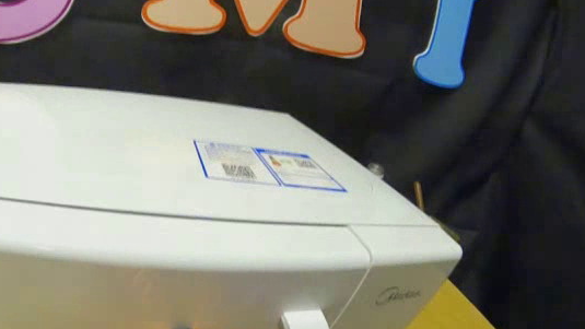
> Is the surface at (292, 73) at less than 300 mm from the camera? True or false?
false
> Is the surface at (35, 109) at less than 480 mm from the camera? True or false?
true
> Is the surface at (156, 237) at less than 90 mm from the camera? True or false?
false
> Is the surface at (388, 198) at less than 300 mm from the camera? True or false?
true
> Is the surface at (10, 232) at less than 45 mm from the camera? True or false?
false
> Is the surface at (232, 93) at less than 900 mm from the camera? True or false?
true
